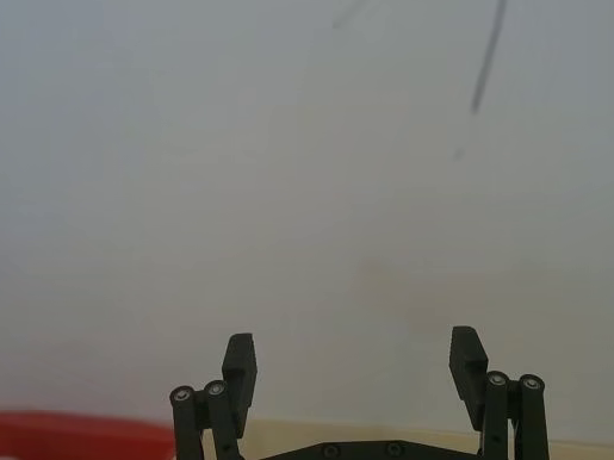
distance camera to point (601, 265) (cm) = 25.6
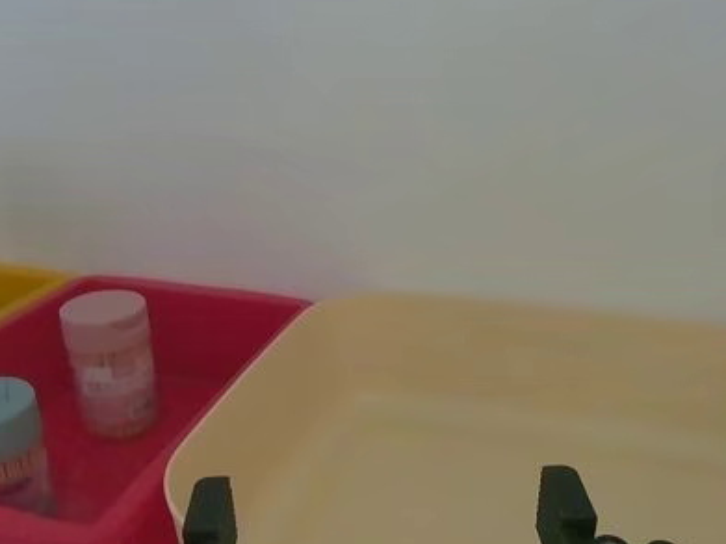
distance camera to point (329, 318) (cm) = 45.6
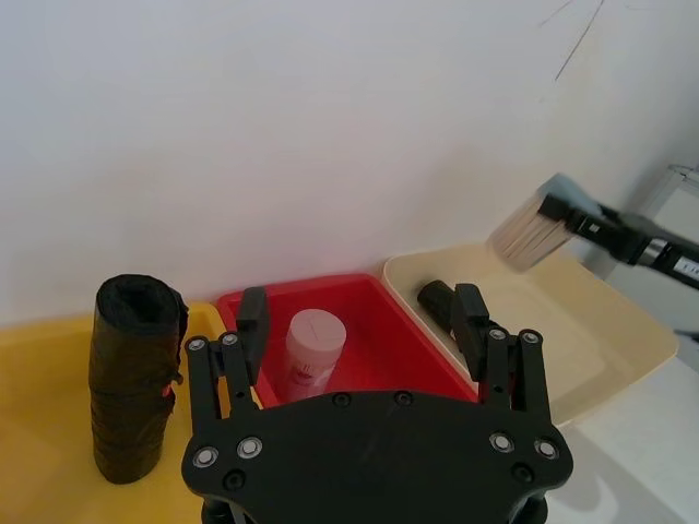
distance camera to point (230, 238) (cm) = 36.4
